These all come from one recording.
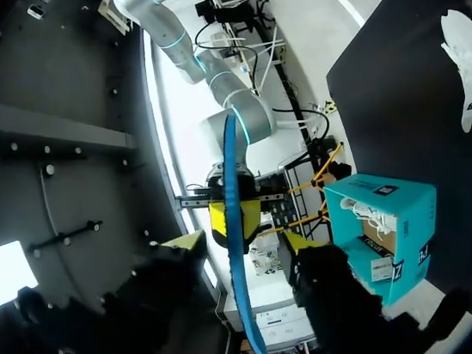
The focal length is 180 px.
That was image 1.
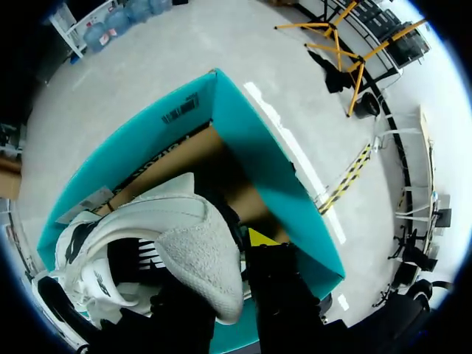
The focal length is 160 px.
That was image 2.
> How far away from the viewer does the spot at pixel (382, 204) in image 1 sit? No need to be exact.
Roughly 0.3 m.
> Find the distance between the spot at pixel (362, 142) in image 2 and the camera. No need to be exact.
It's 1.3 m away.
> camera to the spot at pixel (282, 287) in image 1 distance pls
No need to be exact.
Maybe 3.1 m.
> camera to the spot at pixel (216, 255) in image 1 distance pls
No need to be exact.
3.4 m or so.
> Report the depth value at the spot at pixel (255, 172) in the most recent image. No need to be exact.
0.2 m or so.
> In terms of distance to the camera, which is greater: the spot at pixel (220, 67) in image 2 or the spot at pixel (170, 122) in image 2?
The spot at pixel (220, 67) in image 2 is further away.
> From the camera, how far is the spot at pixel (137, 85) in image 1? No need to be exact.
It's about 2.9 m away.
